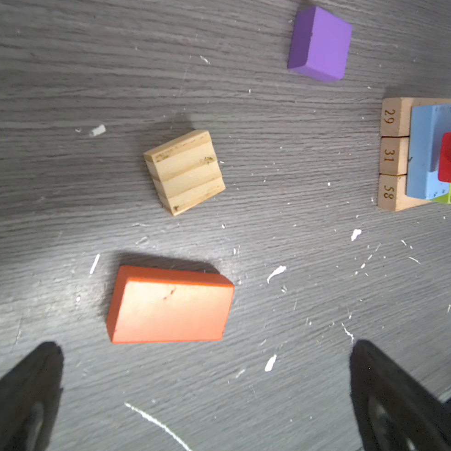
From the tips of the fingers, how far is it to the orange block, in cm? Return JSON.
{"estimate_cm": 5.7}
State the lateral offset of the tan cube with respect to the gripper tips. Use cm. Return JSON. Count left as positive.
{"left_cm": 0.6}
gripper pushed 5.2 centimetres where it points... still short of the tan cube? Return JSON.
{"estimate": true}
